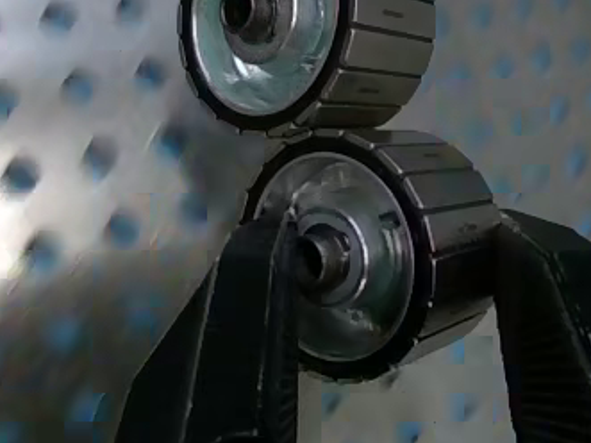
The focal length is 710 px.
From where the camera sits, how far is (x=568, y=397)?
6.9cm

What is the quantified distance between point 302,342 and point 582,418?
0.045 meters

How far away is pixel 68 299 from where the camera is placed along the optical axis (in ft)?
0.423

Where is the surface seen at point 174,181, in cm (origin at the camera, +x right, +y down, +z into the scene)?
(-2.4, -0.8, 14.0)

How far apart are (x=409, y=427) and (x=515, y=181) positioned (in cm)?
6.6

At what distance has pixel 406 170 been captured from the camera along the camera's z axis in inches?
3.71

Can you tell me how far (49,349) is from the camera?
12.7 centimetres

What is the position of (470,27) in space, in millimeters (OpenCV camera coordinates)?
(45, -50, 177)

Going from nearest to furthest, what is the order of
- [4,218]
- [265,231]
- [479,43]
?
[265,231], [4,218], [479,43]

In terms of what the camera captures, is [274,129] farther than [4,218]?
No

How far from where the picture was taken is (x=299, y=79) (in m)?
0.102

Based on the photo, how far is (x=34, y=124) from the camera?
5.16 inches

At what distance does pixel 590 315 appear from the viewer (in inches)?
2.77

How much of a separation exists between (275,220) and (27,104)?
6.3 cm

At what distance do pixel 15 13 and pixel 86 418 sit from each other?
7.6cm

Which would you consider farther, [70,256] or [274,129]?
[70,256]

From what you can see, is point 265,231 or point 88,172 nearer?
point 265,231

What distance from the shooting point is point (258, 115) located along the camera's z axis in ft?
0.349

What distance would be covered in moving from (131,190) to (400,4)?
0.063m

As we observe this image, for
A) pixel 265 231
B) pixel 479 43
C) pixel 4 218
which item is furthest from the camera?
pixel 479 43

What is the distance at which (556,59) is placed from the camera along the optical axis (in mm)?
187

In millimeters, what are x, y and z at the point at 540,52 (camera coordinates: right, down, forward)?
(66, -45, 185)

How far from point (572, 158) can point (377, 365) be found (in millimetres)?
112
